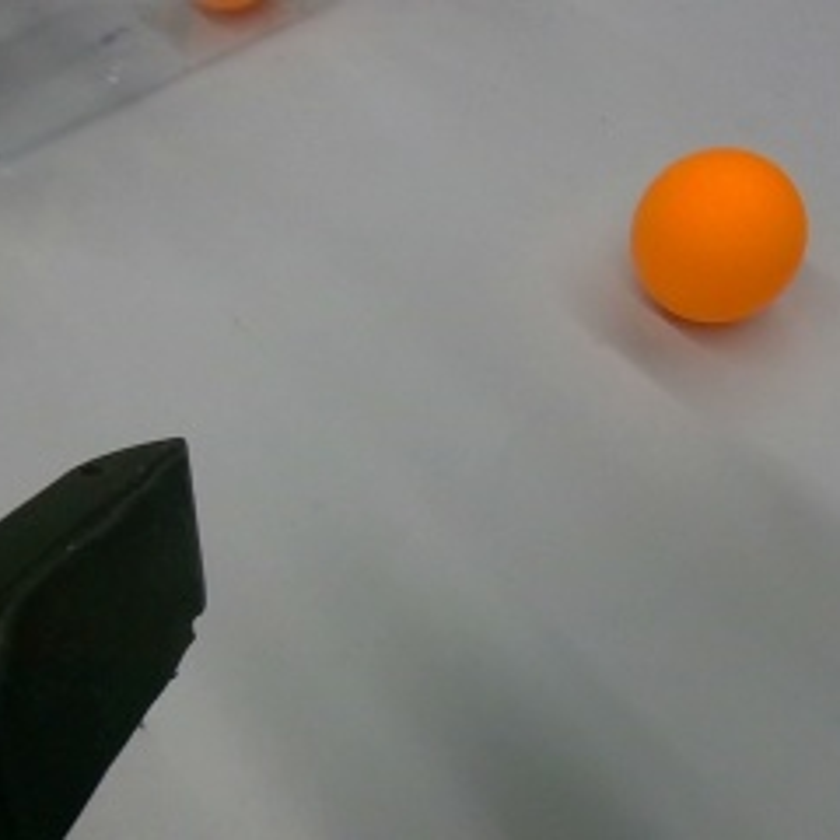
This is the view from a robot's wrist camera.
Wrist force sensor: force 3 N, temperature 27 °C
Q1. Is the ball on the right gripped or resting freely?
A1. Resting freely on the surface

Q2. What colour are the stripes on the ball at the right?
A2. That ball has no stripes; it is plain orange.

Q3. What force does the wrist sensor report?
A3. 3 N

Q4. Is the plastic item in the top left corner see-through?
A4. Yes, the plastic item there is see-through.

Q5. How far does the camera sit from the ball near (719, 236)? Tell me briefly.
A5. In camera coordinates, the ball near (719, 236) has a depth of 6.4 inches.

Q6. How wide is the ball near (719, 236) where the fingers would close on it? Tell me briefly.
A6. The width of the ball near (719, 236) is 1.5 inches.

